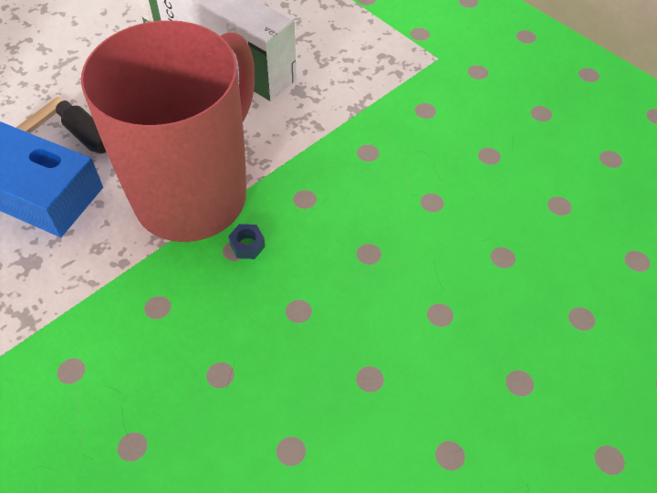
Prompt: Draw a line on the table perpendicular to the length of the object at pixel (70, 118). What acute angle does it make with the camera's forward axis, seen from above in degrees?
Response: 45°

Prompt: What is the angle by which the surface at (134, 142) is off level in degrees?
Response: 90°

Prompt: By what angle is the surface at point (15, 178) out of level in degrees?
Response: 0°

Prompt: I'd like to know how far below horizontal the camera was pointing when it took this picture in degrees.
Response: 56°

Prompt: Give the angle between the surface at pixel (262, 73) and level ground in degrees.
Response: 90°

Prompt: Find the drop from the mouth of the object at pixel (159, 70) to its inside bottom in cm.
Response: 11 cm

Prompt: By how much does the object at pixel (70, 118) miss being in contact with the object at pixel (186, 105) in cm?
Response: 3 cm

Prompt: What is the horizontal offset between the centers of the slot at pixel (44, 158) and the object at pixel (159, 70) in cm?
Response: 9 cm

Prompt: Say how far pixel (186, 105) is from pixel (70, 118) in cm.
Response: 9 cm

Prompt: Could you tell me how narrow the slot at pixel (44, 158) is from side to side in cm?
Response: 1 cm

